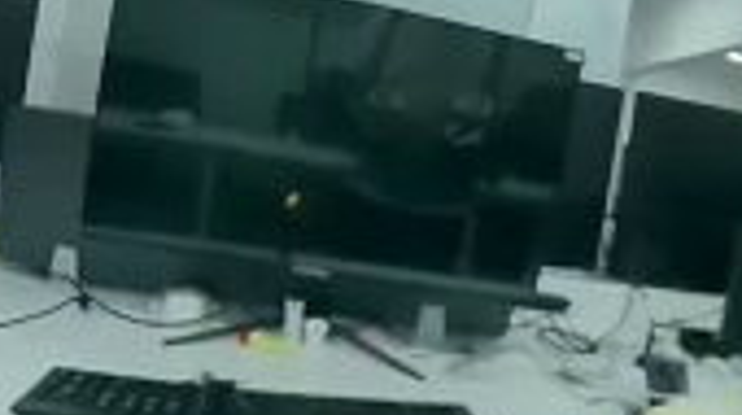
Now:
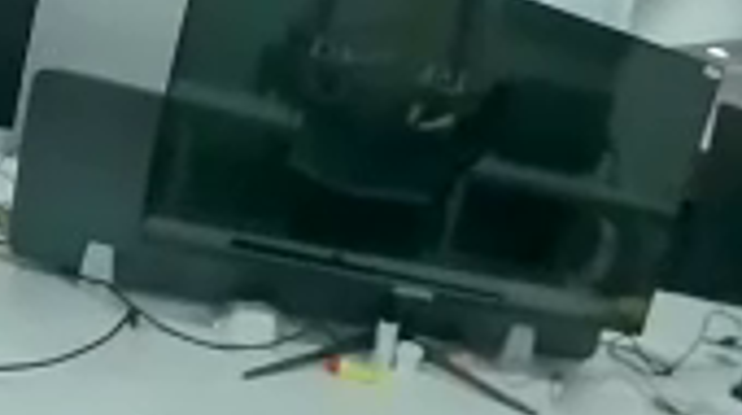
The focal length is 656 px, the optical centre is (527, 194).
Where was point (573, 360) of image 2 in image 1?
[486, 337]
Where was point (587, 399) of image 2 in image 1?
[481, 367]
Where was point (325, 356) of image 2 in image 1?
[239, 329]
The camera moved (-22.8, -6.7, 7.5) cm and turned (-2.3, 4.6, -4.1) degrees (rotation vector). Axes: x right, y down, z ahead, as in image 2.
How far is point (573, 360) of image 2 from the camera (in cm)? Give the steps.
Match in image 1: (486, 337)
Lens distortion: small
With the camera's turn undone = (486, 337) rotated by (2.3, -4.6, 4.1) degrees = (424, 306)
Shift in x = 424 - 573 = -149 px
Pixels from centre = 424 - 527 = -103 px
Depth = (focal length * move right - pixels from centre * move ahead) / shift = (656 * (-22.8) - (-103) * 7.5) / (-149) = (-14956.8 - (-772.5)) / (-149) = -14184.3 / (-149) = 95.2 cm
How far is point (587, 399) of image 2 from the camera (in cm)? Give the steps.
Match in image 1: (481, 367)
Lens distortion: small
With the camera's turn undone = (481, 367) rotated by (2.3, -4.6, 4.1) degrees = (417, 335)
Shift in x = 417 - 587 = -170 px
Pixels from centre = 417 - 527 = -110 px
Depth = (focal length * move right - pixels from centre * move ahead) / shift = (656 * (-22.8) - (-110) * 7.5) / (-170) = (-14956.8 - (-825)) / (-170) = -14131.8 / (-170) = 83.1 cm
